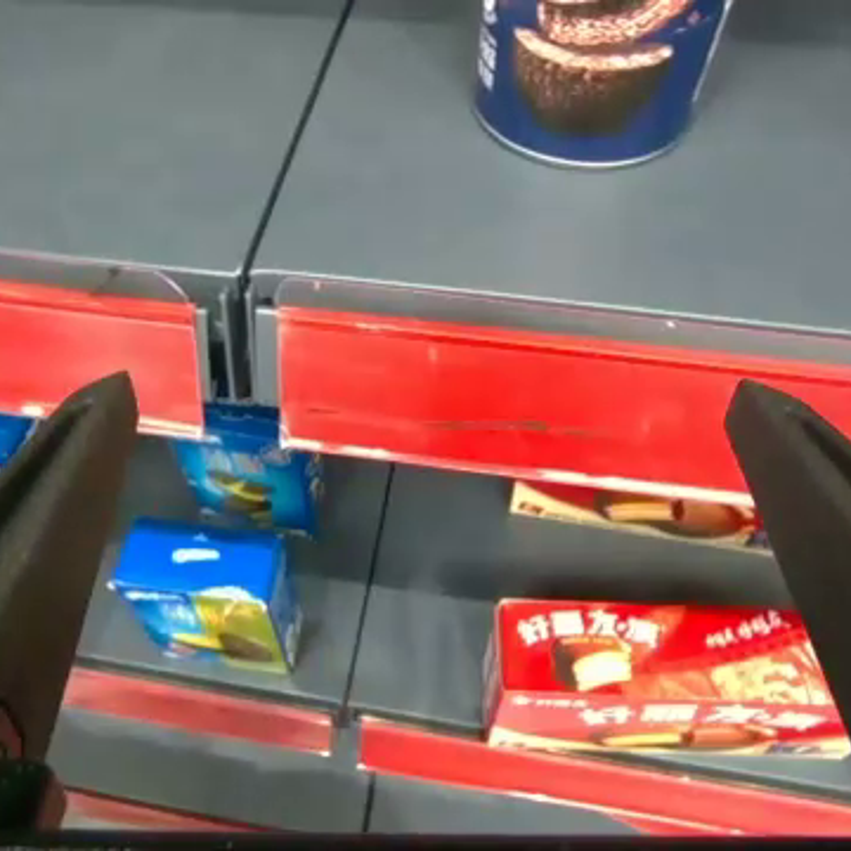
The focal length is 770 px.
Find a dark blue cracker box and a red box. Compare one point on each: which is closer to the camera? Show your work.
Dark blue cracker box: at (256, 481), depth ~ 51.5 cm
Red box: at (613, 674), depth ~ 42.5 cm
Comparison: 42.5 < 51.5
Answer: red box
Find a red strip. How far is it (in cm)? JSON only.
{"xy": [672, 804], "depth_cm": 47.3}
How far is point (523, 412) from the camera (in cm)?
19.7
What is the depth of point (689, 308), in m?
0.186
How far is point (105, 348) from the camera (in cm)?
21.1
